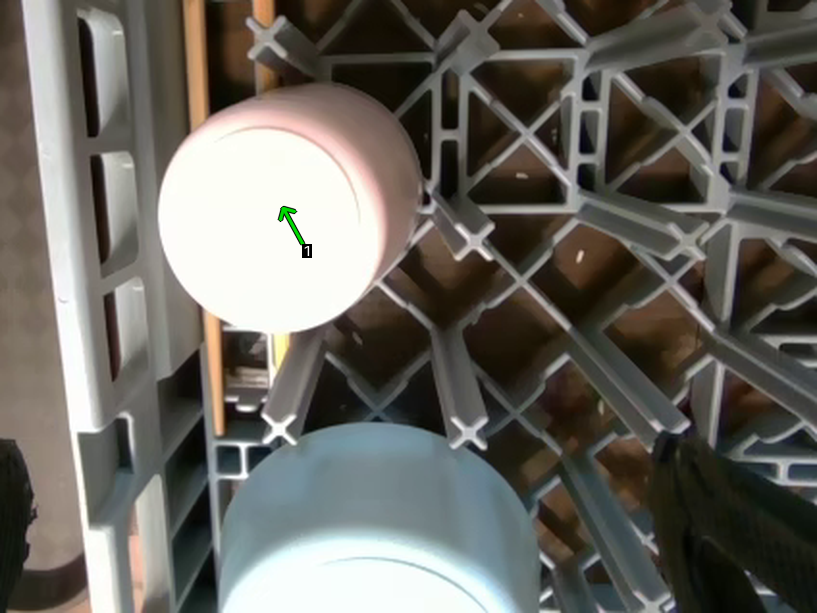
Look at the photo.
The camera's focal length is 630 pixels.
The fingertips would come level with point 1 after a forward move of 6.7 cm.
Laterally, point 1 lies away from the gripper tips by 1.0 cm to the left.
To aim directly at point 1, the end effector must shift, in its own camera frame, up.
